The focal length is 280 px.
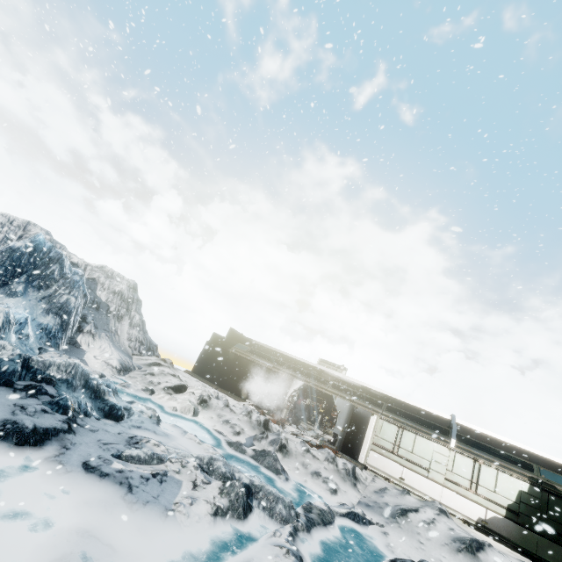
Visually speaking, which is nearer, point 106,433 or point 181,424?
point 106,433

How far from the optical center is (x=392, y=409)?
21.1 m

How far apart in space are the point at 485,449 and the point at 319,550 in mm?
16839

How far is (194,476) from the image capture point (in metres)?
7.06

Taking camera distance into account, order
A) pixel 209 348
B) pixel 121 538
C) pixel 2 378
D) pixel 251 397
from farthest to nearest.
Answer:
pixel 209 348
pixel 251 397
pixel 2 378
pixel 121 538

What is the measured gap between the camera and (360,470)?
572 inches

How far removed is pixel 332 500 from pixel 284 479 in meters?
2.11

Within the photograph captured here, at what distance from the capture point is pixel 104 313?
64.4 ft

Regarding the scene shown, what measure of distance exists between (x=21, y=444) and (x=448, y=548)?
525 inches

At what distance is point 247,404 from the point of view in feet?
61.4

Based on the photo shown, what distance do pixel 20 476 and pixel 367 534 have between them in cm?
1020

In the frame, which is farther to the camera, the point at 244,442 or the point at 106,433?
the point at 244,442

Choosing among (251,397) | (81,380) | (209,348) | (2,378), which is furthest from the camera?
(209,348)

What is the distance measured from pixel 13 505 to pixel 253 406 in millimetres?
15293

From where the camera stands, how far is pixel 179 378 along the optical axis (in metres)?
17.5

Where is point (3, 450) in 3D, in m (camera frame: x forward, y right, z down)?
(5.30, -5.25, 3.19)

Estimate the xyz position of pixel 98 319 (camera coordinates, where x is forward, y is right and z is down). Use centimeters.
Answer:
(1888, -1224, 257)

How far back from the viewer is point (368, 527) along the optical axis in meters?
9.97

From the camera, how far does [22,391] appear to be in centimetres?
693

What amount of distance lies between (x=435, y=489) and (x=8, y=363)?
18.2 m

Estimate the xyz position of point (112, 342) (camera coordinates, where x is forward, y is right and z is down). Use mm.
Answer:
(18422, -11024, 4059)

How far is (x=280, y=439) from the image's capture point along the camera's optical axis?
13.4 metres

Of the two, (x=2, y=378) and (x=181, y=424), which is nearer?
(x=2, y=378)
